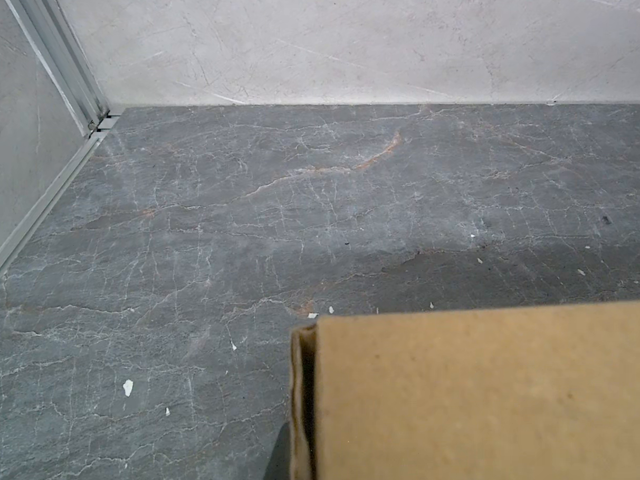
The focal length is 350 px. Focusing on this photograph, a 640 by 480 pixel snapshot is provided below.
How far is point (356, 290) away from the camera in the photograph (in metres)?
0.269

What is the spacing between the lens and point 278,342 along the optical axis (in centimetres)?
24.6

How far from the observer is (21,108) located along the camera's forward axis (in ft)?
1.310

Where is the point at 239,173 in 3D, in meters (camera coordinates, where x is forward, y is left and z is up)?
(0.360, 0.082, 0.063)

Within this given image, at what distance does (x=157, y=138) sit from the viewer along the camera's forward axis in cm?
40.7

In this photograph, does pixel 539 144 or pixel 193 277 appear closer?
pixel 193 277

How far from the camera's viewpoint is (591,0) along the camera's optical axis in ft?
1.217

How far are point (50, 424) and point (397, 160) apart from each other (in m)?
0.340

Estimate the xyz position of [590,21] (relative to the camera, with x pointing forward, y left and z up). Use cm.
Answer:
(38.5, -28.9, 21.8)

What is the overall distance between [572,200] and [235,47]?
390mm

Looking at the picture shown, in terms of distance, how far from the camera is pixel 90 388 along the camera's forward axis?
0.232 m

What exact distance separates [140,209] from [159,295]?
10.2 cm

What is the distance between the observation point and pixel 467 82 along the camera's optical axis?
43.8cm

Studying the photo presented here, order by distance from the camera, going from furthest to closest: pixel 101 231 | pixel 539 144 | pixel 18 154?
pixel 18 154
pixel 539 144
pixel 101 231

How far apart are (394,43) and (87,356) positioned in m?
0.415

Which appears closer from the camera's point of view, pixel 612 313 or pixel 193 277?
pixel 612 313

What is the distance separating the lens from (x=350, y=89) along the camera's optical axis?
0.453m
